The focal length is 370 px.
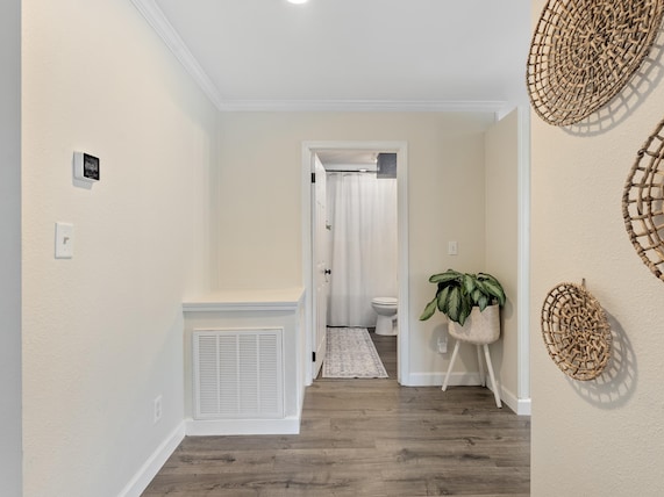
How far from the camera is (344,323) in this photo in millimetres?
5317

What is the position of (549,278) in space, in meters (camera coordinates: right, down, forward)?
(0.65, 0.09, 1.12)

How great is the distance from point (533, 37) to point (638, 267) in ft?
2.51

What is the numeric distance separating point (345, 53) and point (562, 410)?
7.06 feet

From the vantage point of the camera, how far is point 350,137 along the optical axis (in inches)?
123

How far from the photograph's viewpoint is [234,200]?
10.2 feet

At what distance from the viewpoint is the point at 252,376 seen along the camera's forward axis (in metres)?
2.35

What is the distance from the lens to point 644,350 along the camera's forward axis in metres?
0.80

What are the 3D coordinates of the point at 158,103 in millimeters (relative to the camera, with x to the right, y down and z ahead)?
(-938, -783, 2008)

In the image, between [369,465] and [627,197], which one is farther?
[369,465]

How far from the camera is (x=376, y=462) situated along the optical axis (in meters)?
2.05

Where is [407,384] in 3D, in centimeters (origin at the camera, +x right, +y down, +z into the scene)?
(64, 116, 315)

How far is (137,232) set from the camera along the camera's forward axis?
69.8 inches

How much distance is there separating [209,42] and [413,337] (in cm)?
262

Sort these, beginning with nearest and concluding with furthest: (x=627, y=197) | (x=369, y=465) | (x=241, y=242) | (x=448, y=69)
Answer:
(x=627, y=197) < (x=369, y=465) < (x=448, y=69) < (x=241, y=242)

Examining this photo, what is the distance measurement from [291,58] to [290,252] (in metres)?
1.47

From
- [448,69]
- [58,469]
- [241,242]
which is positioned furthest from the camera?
[241,242]

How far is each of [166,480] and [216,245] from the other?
1.71m

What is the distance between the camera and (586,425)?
965 millimetres

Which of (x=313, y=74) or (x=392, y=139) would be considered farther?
(x=392, y=139)

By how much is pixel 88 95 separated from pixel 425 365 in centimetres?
292

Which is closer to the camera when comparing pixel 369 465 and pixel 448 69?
pixel 369 465

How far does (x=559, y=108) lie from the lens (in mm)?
1029
